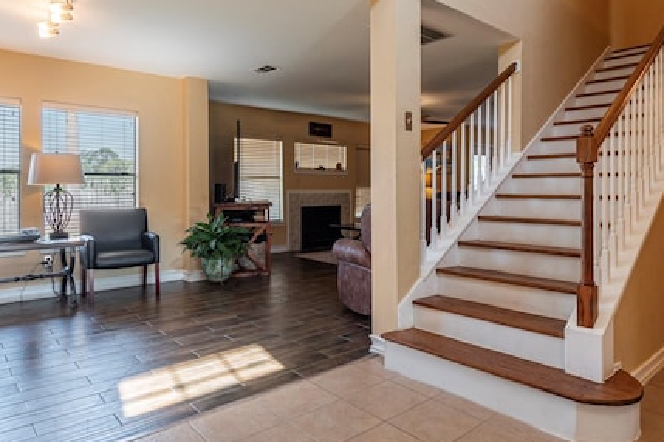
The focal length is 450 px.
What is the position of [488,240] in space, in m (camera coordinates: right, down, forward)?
(1.19, 0.14, 3.31)

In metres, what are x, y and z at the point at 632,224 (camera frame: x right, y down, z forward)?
(1.82, 0.03, 2.54)

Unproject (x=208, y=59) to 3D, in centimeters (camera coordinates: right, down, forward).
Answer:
(-129, -173, 485)

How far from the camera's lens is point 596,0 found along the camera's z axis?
4818mm

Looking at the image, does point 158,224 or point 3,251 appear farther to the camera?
point 158,224

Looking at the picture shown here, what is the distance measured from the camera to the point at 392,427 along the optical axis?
2.21 meters

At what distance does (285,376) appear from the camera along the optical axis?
9.38 feet

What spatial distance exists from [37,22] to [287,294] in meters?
3.26

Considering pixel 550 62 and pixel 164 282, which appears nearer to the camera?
pixel 550 62

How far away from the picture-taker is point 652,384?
97.2 inches

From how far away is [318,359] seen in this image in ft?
10.2

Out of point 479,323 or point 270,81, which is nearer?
point 479,323

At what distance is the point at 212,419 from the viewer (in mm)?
2382

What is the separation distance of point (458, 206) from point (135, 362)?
2556 mm

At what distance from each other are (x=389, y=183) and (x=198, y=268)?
3.67 meters

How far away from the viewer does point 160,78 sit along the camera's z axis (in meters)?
5.64

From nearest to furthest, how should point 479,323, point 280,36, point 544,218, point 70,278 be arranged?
point 479,323, point 544,218, point 280,36, point 70,278

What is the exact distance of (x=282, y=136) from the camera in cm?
806

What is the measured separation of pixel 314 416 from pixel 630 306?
5.86 ft

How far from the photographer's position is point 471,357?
2438mm

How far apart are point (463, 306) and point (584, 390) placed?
2.97 feet

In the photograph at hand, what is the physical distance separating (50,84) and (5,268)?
6.30ft

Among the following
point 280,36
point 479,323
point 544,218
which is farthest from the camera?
point 280,36
